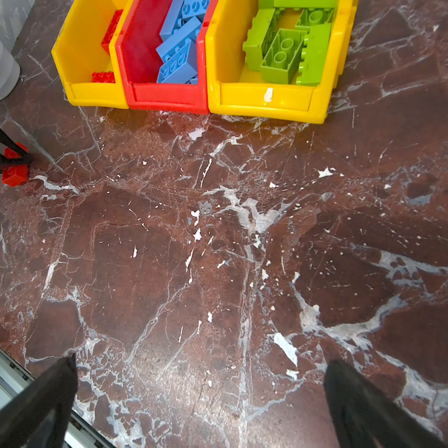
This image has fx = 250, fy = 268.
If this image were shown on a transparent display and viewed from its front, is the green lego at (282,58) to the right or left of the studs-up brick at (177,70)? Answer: right
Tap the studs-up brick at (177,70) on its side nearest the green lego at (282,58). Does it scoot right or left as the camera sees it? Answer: left
